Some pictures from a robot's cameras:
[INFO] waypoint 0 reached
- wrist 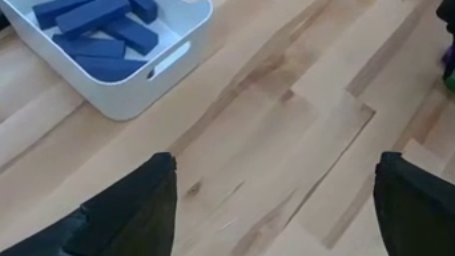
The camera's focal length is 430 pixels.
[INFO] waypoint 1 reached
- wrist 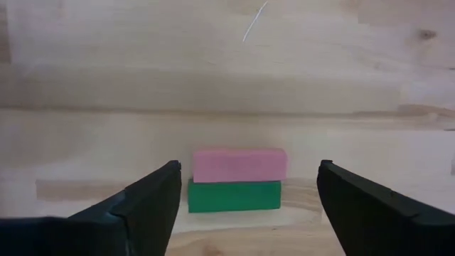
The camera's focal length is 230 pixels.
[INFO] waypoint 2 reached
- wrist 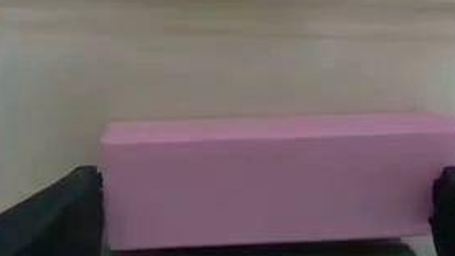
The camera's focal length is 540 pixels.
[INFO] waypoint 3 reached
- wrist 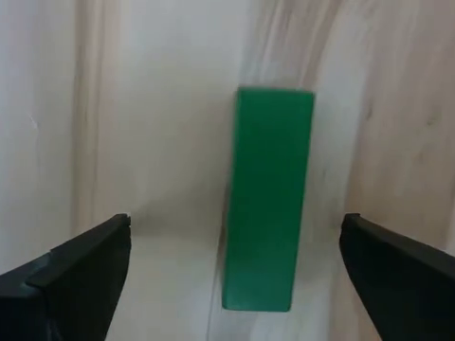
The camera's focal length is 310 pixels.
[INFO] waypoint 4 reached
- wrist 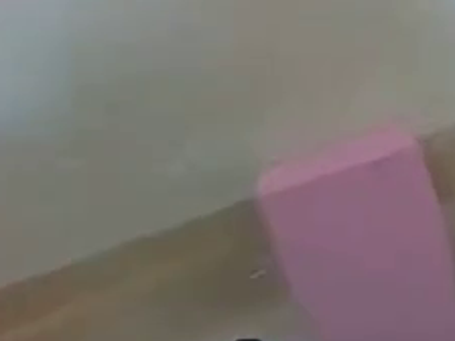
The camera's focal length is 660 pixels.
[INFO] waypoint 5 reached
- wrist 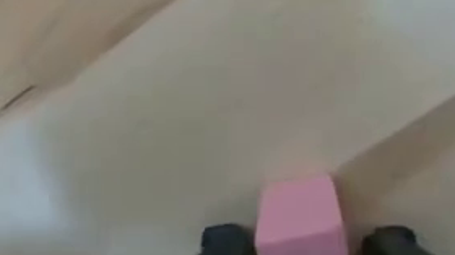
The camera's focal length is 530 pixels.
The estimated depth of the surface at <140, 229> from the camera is 0.108 metres.
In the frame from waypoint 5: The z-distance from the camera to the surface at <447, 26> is 0.091 metres.
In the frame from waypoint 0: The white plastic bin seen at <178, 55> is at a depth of 0.412 metres.
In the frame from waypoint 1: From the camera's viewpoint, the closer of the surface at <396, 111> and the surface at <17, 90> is the surface at <17, 90>.
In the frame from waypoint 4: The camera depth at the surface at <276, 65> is 0.102 metres.
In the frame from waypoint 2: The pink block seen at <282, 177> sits 0.105 metres from the camera.
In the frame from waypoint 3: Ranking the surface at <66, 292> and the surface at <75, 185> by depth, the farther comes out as the surface at <75, 185>.
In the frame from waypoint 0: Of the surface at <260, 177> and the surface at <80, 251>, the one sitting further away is the surface at <260, 177>.
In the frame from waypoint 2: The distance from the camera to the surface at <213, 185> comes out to 0.105 metres.
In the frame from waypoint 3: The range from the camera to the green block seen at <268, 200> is 0.099 metres.
